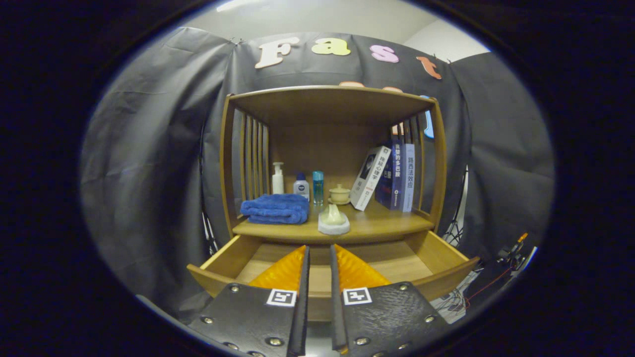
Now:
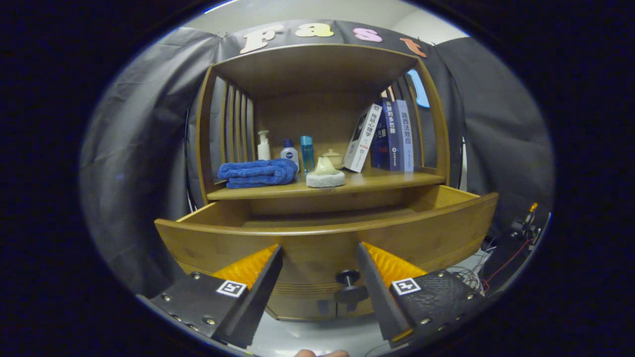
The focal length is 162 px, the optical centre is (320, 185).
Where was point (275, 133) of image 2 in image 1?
[288, 158]
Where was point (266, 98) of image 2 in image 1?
[281, 125]
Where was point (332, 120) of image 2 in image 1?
[343, 153]
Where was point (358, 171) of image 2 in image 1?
[362, 210]
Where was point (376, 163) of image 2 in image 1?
[379, 199]
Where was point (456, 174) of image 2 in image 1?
[455, 201]
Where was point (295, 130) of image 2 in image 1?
[307, 158]
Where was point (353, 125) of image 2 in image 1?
[362, 160]
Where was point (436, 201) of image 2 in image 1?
[424, 243]
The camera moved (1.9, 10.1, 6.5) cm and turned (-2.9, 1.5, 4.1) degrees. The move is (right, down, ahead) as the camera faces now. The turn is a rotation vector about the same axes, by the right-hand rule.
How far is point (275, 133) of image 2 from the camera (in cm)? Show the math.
Same point in image 1: (288, 158)
Lens distortion: too large to triangulate
Estimated depth: about 59.5 cm
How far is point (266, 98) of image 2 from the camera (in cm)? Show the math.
Same point in image 1: (281, 125)
Lens distortion: too large to triangulate
Estimated depth: about 55.7 cm
